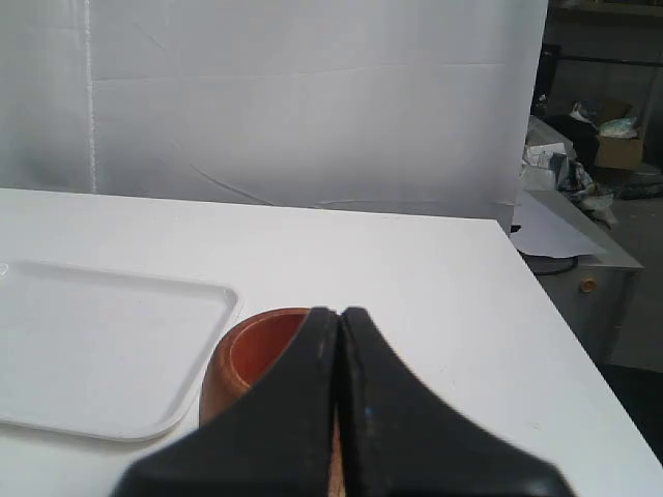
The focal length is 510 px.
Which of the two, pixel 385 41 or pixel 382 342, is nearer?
pixel 382 342

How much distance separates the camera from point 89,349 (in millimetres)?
422

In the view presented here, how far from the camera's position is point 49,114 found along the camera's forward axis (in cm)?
73.8

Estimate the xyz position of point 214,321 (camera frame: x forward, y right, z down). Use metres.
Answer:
(0.467, -0.106, 0.085)

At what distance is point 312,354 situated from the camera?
0.300 ft

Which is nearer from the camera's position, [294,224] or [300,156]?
[294,224]

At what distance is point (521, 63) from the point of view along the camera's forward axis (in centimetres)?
72.3

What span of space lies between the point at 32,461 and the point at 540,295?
48.0cm

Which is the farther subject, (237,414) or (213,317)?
(213,317)

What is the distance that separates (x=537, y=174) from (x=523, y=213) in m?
1.826

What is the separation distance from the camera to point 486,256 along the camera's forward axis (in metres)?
0.629

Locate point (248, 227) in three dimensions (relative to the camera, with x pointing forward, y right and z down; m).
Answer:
(0.652, -0.105, -0.002)

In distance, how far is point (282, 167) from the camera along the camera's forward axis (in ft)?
2.568

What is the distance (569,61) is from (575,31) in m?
0.177

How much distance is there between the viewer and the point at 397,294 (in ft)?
1.751

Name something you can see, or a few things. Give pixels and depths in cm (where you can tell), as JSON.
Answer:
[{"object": "cluttered bench", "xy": [580, 155], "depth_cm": 304.7}, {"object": "tray", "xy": [97, 352], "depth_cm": 42.0}, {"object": "mortar", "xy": [255, 356]}]

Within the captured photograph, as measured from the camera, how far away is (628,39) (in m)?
3.202
